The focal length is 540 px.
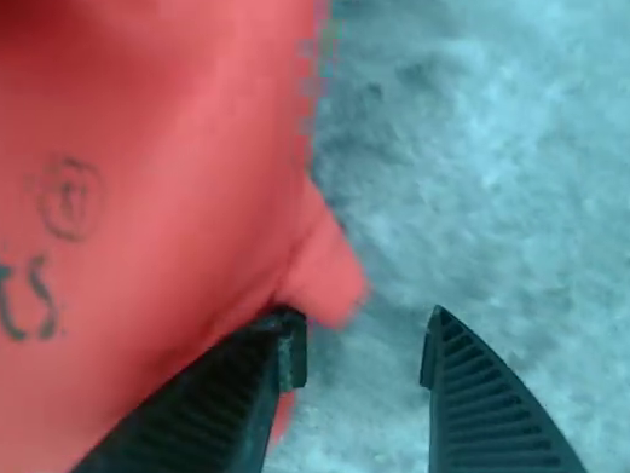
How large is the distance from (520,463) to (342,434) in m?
0.07

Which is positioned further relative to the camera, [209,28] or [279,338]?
[279,338]

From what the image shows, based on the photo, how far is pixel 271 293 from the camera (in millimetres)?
124

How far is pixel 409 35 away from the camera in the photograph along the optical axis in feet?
0.33

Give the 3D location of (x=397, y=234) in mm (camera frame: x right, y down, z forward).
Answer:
(18, -1, 118)

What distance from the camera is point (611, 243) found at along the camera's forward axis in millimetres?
117

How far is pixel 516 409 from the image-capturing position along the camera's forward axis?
93 mm

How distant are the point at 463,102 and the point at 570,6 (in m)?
0.03

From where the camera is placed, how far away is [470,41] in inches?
3.96

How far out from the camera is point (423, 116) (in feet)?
0.35

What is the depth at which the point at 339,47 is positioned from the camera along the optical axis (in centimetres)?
10.2

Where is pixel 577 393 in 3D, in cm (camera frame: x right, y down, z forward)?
(6.6, 4.0, 13.4)

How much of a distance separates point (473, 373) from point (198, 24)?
0.08 m

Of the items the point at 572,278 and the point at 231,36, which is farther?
the point at 572,278

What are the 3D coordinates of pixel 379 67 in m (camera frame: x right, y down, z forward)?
(0.012, -0.032, 0.103)

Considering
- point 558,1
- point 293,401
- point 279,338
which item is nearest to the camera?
point 558,1

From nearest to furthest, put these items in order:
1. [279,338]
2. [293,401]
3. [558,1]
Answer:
[558,1] < [279,338] < [293,401]

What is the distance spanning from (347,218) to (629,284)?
2.61 inches

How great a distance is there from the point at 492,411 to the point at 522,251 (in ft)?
0.13

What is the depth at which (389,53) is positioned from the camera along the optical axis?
102 mm

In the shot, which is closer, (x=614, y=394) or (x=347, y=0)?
(x=347, y=0)

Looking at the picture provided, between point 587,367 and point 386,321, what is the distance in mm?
51

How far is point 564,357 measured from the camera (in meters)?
0.13
